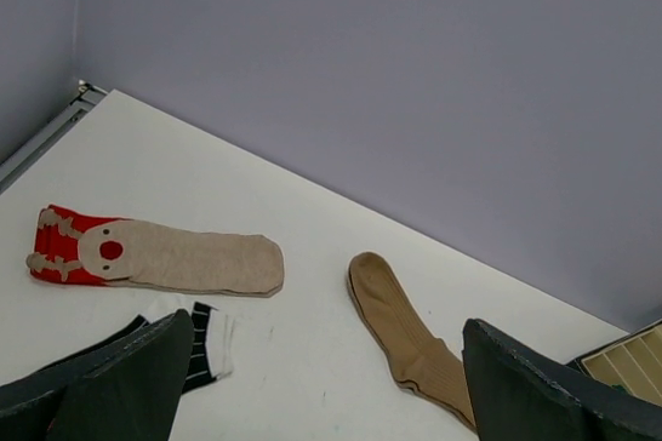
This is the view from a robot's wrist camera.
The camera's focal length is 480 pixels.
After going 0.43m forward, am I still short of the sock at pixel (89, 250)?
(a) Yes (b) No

(b)

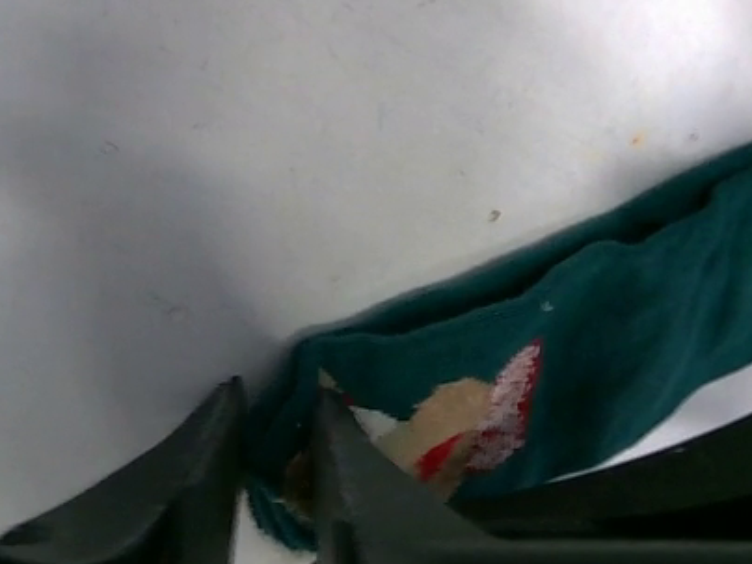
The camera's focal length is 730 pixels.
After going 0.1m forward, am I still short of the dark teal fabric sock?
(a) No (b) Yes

(a)

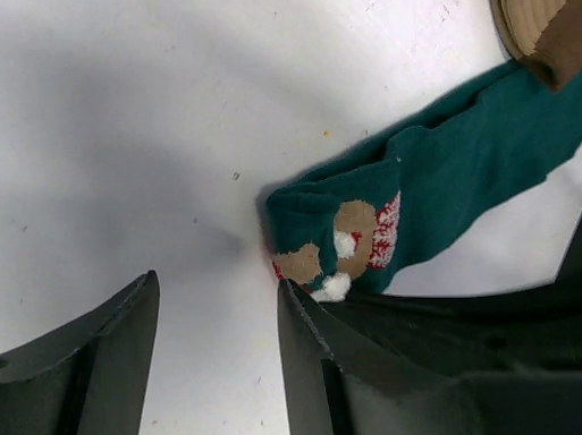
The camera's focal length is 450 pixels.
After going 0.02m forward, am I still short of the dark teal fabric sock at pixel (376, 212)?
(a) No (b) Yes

(b)

